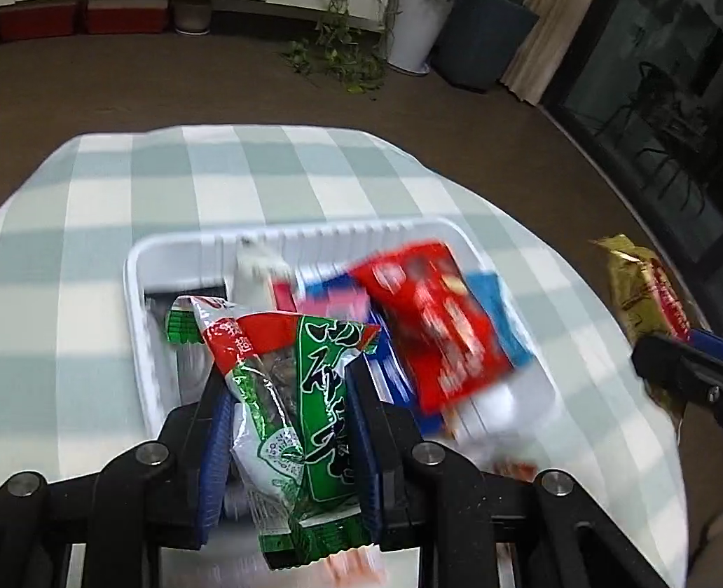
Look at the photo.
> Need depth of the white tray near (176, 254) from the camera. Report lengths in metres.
About 0.269 m.
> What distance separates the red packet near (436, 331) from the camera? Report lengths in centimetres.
About 26.2 cm.
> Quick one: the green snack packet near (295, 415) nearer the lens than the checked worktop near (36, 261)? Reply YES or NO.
YES.
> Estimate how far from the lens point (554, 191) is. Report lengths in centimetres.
About 169.9 cm.
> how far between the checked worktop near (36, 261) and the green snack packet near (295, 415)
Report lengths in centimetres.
About 26.1 cm.
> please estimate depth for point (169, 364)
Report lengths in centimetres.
About 22.9 cm.
